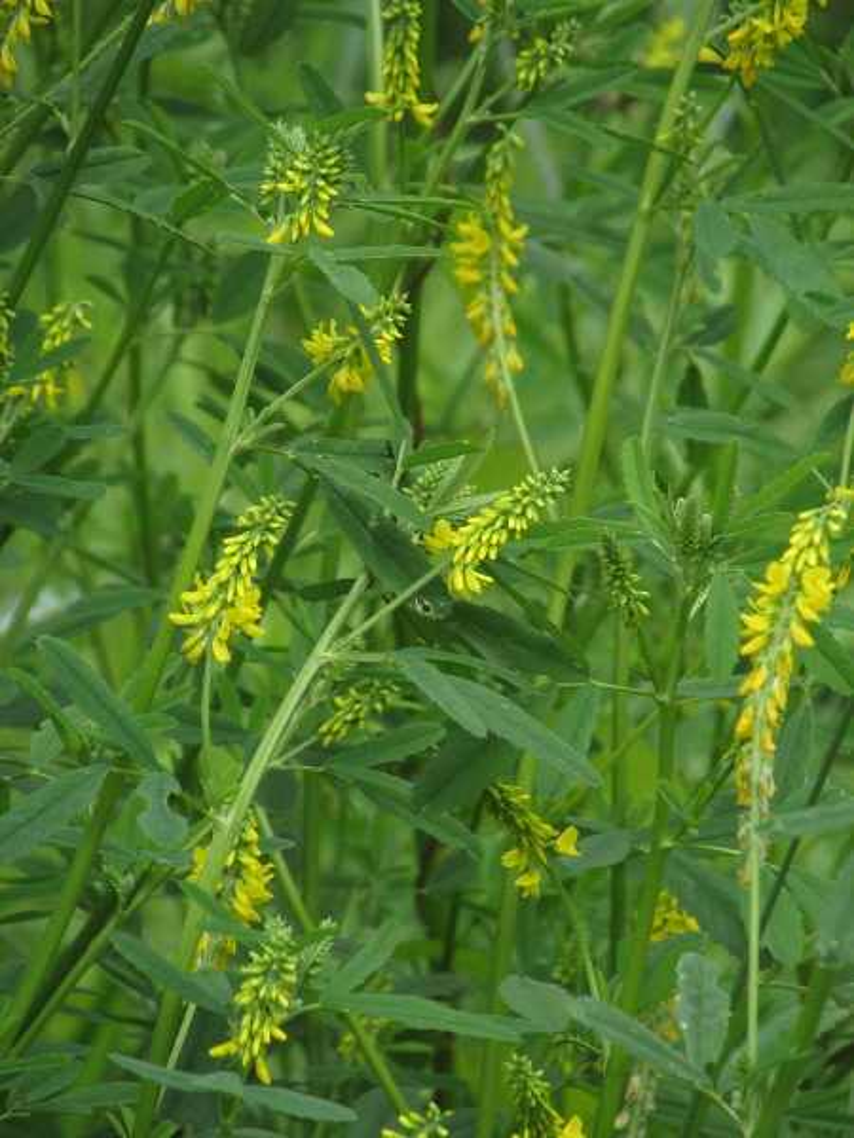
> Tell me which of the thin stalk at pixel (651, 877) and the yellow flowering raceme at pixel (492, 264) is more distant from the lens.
The yellow flowering raceme
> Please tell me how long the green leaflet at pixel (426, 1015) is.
~2.9 centimeters
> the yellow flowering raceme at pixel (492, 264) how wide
~1.2 centimeters
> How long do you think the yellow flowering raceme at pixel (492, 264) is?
~5.3 centimeters
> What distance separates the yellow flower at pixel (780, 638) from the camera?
~31.7 centimeters
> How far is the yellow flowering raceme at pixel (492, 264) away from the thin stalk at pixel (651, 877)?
~14.4 centimeters
